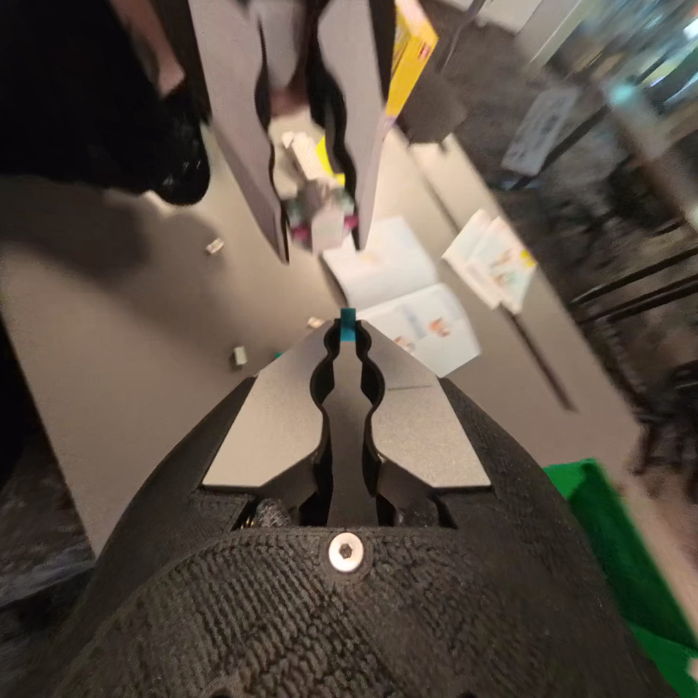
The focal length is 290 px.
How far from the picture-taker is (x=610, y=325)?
2224 millimetres

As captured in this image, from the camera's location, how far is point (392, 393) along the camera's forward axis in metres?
0.090

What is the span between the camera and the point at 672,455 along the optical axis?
1.988m

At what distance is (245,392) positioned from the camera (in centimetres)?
9.0

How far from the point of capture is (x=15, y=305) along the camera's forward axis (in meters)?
0.234

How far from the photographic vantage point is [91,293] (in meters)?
0.259

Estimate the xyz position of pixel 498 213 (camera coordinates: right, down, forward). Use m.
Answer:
(0.314, -0.283, 0.613)

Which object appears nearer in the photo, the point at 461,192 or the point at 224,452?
the point at 224,452

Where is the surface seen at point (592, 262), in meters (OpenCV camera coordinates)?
(2.084, -0.742, 2.508)

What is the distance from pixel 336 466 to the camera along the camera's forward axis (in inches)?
11.71

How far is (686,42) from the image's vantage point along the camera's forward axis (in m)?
3.982

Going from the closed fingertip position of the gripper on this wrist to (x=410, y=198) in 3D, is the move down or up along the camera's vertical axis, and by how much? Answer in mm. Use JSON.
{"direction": "up", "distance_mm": 245}

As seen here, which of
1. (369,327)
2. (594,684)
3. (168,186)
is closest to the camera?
(594,684)

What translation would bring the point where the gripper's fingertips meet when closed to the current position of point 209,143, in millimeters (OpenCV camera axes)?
(-175, -245, 215)

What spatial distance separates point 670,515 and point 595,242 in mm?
2080

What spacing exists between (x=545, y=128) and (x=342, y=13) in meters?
2.524

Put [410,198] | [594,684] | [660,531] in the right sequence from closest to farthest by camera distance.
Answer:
[594,684]
[410,198]
[660,531]

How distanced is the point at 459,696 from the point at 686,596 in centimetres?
86.5

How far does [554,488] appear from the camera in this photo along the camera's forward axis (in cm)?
6.4

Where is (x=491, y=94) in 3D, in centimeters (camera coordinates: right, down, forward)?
(140.5, -251.0, 289.1)

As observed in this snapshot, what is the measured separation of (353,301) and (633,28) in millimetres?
6897

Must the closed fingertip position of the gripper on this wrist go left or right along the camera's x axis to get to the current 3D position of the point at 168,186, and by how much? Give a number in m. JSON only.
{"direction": "left", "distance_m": 0.172}

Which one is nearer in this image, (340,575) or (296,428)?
(340,575)

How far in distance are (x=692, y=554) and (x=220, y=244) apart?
2874 mm

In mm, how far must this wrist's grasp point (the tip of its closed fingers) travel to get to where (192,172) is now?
261

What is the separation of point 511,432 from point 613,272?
3.136 meters

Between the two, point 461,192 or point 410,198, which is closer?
point 410,198
